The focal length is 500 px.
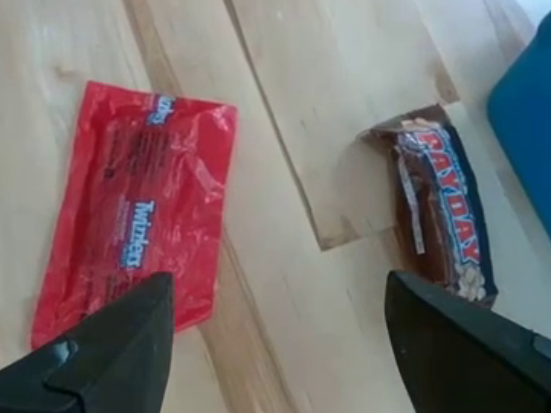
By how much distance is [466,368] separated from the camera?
78 mm

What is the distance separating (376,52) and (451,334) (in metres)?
0.176

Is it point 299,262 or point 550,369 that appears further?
point 299,262

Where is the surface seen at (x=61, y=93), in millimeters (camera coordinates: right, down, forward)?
(-89, -47, 203)

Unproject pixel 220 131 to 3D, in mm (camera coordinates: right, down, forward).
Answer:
(-22, -30, 201)

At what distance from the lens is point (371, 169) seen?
0.216 m

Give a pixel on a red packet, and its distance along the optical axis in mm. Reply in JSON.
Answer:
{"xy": [139, 224], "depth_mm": 186}

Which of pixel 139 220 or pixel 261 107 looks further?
pixel 261 107

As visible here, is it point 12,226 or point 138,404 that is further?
point 12,226

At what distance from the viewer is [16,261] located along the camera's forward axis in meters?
0.183

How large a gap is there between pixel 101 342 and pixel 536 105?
0.187 metres

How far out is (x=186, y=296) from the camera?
0.604ft

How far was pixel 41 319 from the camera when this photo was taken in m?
0.178

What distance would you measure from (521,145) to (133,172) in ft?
0.527

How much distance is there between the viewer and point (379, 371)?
0.195 meters

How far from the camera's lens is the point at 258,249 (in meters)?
0.199

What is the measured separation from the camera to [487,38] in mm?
242

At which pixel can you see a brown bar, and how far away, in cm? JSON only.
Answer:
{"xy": [441, 209], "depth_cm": 19.4}

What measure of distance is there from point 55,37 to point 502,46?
20.5 cm
